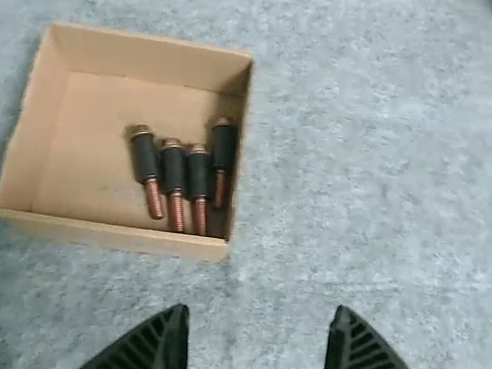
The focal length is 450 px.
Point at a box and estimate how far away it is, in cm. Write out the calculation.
Pixel: (49, 112)
Edge pixels: (109, 246), (139, 35)
Span in pixels = sqrt((139 - 109)^2 + (246 - 35)^2) = 213 px
Actual span ≈ 15.7 cm
Distance = focal length * actual span / span in pixels = 450 * 15.7 / 213 = 33.2 cm
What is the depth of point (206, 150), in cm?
36.7
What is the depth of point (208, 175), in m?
0.35
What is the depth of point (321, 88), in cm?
39.5
